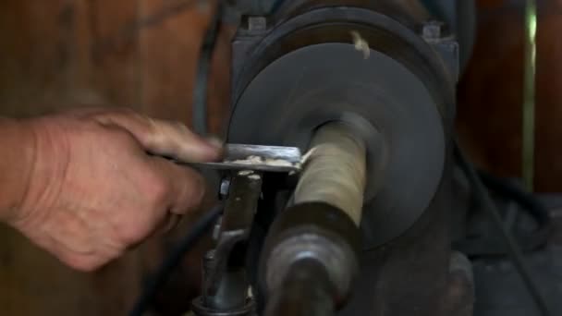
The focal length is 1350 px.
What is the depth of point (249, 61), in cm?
129.4
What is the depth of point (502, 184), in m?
1.704
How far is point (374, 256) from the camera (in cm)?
130.9
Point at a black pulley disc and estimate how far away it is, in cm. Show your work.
Pixel: (347, 97)
Edge pixels: (267, 66), (439, 180)
Apparent span = sqrt((439 - 267)**2 + (180 - 66)**2) = 206 px
Actual span ~ 19.0 cm
Distance from the camera = focal length * actual span / apparent span = 1350 * 19.0 / 206 = 124.5 cm
